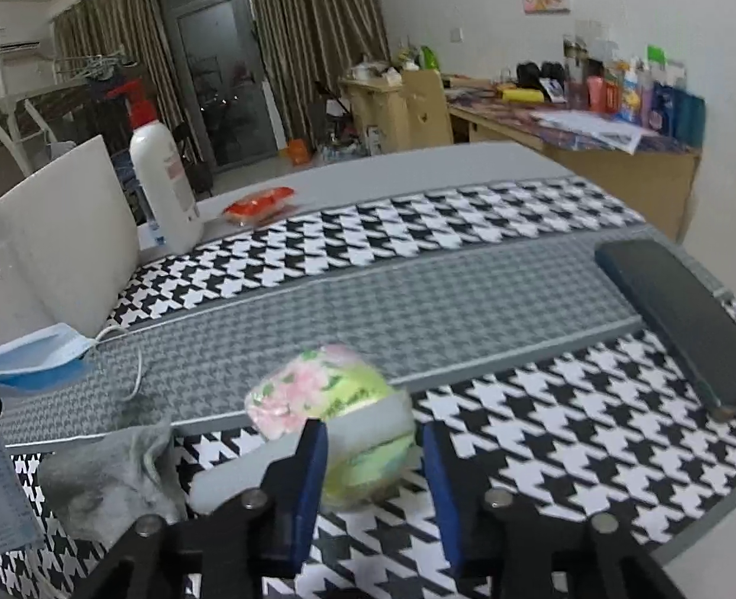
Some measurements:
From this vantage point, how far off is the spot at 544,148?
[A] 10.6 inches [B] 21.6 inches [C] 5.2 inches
[B] 21.6 inches
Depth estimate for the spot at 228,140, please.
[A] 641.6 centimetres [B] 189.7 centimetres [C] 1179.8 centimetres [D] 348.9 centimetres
[D] 348.9 centimetres
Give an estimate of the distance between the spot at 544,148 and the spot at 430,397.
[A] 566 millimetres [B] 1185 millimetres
[A] 566 millimetres
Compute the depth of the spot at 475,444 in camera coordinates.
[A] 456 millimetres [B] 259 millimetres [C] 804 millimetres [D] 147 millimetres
[D] 147 millimetres
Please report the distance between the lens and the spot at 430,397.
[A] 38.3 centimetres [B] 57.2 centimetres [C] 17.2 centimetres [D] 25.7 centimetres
[C] 17.2 centimetres
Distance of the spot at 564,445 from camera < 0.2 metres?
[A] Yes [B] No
[A] Yes
